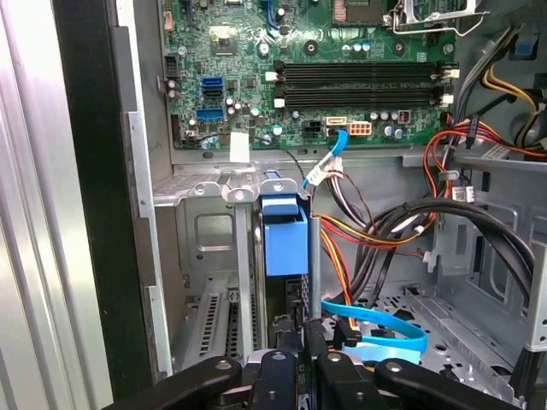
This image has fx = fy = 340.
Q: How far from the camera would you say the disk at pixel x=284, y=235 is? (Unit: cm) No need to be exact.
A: 16 cm from the camera.
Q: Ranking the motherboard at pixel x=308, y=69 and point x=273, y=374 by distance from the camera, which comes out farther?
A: The motherboard at pixel x=308, y=69 is more distant.
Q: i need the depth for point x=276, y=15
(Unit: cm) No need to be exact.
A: I'd estimate 27 cm.
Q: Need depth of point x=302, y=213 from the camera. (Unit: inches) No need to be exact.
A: It's roughly 7 in from the lens.
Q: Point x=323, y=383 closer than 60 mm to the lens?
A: no
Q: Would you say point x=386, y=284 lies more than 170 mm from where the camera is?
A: yes
